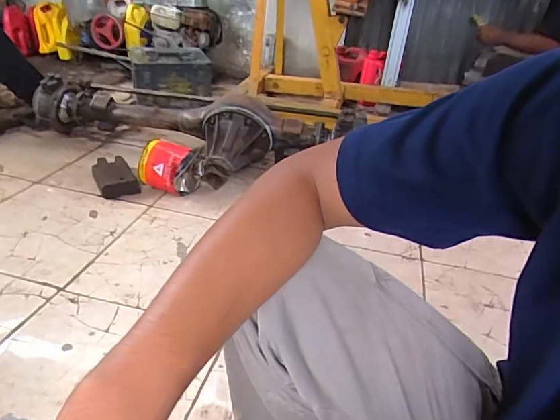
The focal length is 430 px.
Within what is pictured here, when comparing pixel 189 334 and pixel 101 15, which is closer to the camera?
pixel 189 334

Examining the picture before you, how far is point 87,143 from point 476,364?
174.6 cm

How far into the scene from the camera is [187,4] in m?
2.384

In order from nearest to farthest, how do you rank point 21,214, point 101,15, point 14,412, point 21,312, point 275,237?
point 275,237 → point 14,412 → point 21,312 → point 21,214 → point 101,15

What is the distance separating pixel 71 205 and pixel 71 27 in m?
1.692

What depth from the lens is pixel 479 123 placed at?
0.851 ft

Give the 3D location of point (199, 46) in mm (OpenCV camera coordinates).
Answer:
(-461, -940, 2464)

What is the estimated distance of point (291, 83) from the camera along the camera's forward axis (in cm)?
228.9

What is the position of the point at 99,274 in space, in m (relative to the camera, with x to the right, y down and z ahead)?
(-0.443, 0.157, 1.049)

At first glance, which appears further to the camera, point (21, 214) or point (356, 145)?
point (21, 214)

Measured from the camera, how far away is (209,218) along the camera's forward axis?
1318mm

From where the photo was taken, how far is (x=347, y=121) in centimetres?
147.0

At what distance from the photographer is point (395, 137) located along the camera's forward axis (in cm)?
30.1

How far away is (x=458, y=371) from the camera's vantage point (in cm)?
38.5

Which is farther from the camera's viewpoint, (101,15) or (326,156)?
(101,15)

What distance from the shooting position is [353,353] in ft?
1.219

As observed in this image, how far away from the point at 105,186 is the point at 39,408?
768 millimetres

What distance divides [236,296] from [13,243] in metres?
1.053

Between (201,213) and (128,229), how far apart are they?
8.76 inches

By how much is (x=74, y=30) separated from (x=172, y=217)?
1.827 meters

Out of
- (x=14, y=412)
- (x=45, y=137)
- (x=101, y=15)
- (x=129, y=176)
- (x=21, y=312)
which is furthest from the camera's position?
(x=101, y=15)

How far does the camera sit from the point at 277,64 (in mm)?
2523

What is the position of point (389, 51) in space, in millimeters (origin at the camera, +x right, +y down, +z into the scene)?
(603, -869, 2356)
